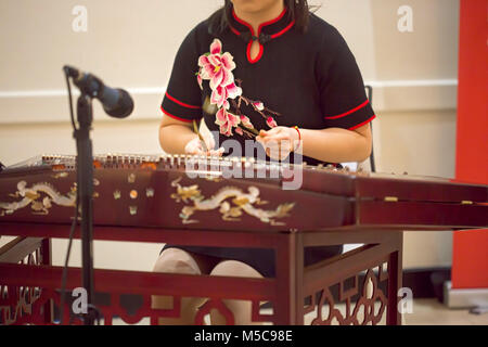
**real length of the microphone? [metres] Format: JSON**
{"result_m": 0.19}

